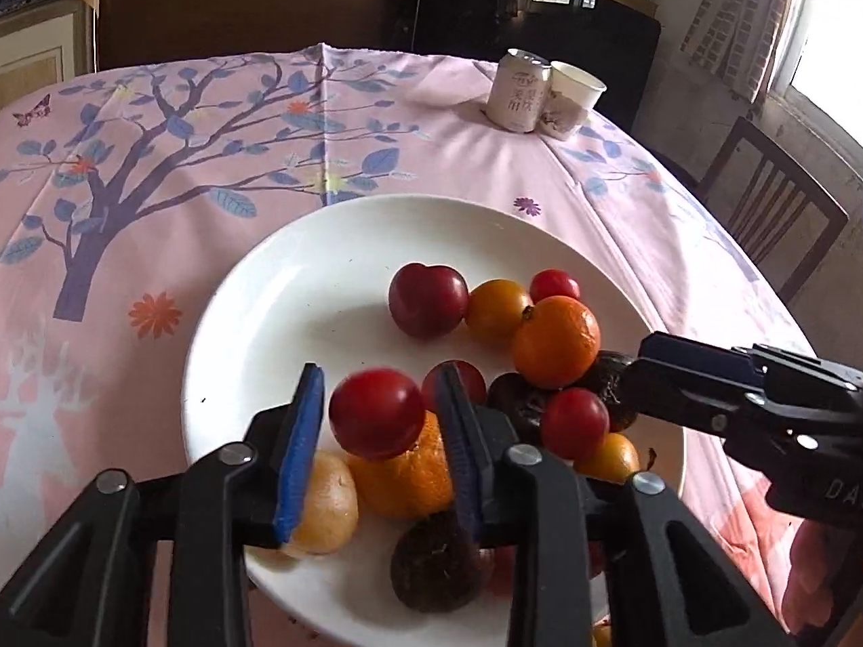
What horizontal direction, left or right, takes the dark red plum at <427, 298> to the white plate at <283, 289> in this picture? Format: JSON
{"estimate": "left"}
To reach the dark wrinkled fruit at <434, 562> in this image, which way should the red tomato at <375, 422> go vertically? Format: JSON
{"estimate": "down"}
From the pale mandarin at <327, 506>, which vertical direction in the image leads to the white plate at <283, 289>? Say up or down. Format: JSON
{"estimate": "up"}
left or right: which way does the small yellow-orange fruit at <495, 305> go to reach the pale mandarin at <327, 506>? Format: JSON
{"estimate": "left"}
Relative position in the image: is the white plate at <283, 289> right or left of the dark wrinkled fruit at <434, 562>? Format: JSON
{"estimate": "left"}
The large orange at <556, 340> is fixed in place; which horizontal direction should the pale mandarin at <327, 506> be shifted to reach it? Format: JSON
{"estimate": "right"}
